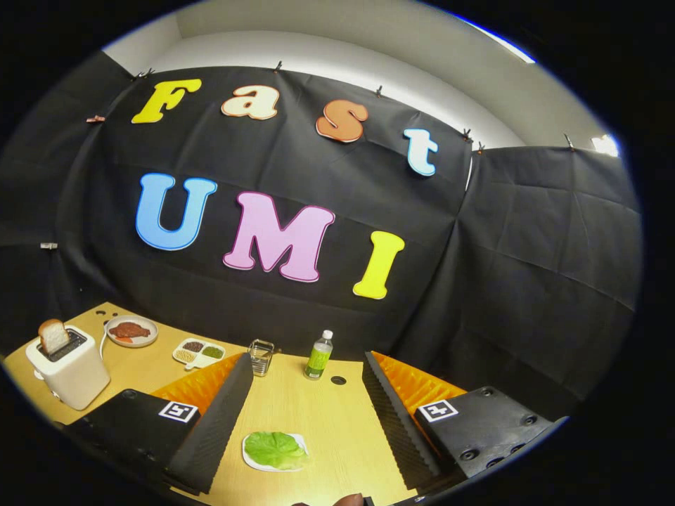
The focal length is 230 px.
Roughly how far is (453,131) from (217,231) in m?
1.291

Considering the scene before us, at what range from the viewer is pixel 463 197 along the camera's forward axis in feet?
3.299

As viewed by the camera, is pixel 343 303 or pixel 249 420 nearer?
pixel 249 420

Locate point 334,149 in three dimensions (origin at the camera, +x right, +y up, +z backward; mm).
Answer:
(-3, 460, -811)

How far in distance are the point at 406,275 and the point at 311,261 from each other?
0.407 metres

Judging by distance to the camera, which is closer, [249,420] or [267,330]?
[249,420]

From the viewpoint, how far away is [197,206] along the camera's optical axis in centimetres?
69.1

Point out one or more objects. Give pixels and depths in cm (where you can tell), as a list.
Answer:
- white toaster (71, 368)
- small white tray (249, 460)
- round plate (132, 331): 50.5 cm
- green bottle (319, 355): 63.9 cm
- clear glass (261, 355)
- small divided dish (199, 352): 58.0 cm

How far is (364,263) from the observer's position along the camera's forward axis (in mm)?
878

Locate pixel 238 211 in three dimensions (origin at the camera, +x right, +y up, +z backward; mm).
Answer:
(-340, 170, -734)

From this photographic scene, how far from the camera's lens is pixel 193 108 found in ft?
2.047

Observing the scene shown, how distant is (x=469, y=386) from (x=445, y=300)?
454 millimetres

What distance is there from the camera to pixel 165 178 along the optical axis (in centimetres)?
63.9

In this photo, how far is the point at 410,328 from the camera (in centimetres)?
96.7

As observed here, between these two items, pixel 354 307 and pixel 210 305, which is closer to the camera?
pixel 210 305

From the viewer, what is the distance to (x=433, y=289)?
947 mm

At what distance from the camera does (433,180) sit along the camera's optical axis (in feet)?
3.100

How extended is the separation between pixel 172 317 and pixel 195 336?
0.453ft
